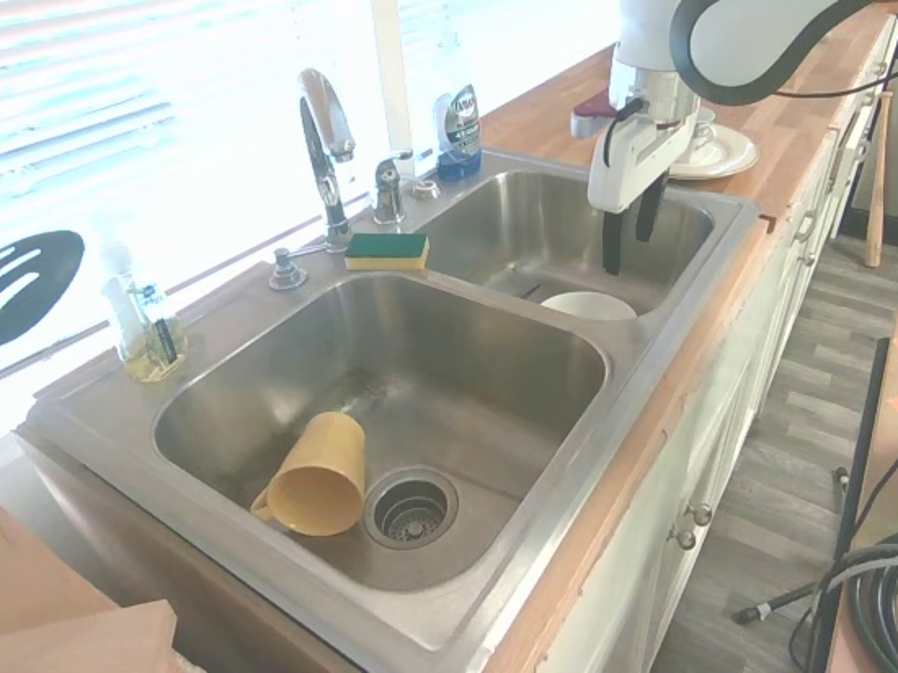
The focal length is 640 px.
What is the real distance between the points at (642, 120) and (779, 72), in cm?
16.3
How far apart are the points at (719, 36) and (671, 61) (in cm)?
11.8
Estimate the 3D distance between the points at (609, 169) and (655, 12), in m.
0.140
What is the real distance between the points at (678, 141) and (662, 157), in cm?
4.7
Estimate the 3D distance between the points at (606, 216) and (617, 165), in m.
0.086
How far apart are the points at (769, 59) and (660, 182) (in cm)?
26.7
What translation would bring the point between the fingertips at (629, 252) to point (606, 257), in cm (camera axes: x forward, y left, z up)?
-4.1, 3.3, -0.7
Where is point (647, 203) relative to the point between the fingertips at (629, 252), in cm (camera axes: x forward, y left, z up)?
0.3, -2.1, 5.7
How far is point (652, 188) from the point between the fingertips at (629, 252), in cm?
7.7
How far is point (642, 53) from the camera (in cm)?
58.9
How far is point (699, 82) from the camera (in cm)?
50.2
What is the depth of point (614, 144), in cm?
59.0
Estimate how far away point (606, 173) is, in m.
0.602
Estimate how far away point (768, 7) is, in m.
0.451
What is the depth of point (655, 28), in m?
0.572
